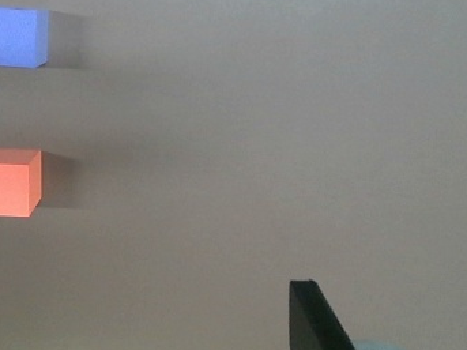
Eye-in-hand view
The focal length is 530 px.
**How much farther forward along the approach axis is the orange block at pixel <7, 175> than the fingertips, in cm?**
40.7 cm

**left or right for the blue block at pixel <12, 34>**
left

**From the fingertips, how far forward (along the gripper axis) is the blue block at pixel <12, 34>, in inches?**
15.5 in

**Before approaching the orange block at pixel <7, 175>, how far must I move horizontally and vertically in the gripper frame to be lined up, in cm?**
16.2 cm to the left, 7.1 cm down

